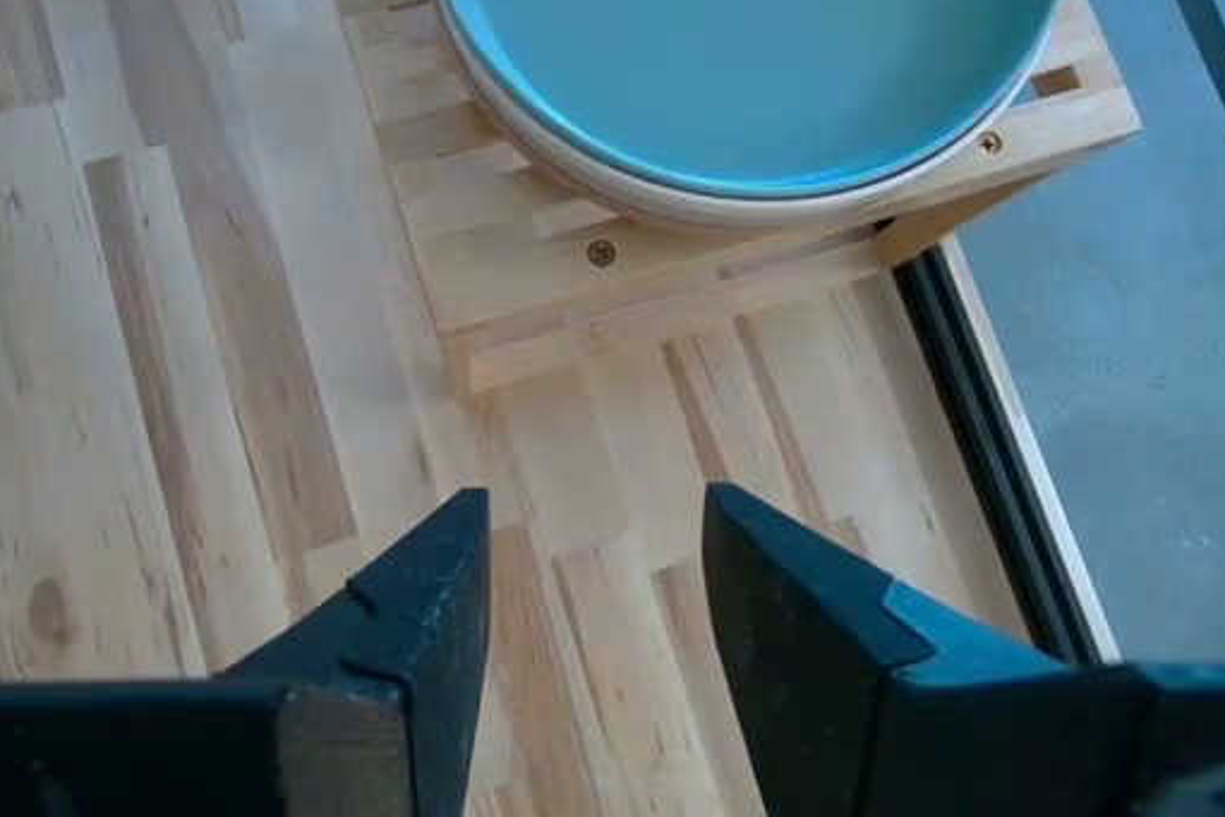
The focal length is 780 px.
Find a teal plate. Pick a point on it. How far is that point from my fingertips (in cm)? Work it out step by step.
Where the fingertips would meet: at (603, 519), depth ~ 10.9 cm
Teal plate: at (749, 75), depth ~ 23.3 cm
Ahead = object depth - fingertip depth = 23.3 - 10.9 = 12.4 cm
Right of the fingertips ~ 5.6 cm
Down from the fingertips ~ -11.2 cm
Total distance = sqrt(ahead**2 + right**2 + down**2) = sqrt(12.4**2 + 5.6**2 + (-11.2)**2) = 17.6 cm
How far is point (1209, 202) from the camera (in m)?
1.446
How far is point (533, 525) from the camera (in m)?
0.400
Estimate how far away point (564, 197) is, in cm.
25.0
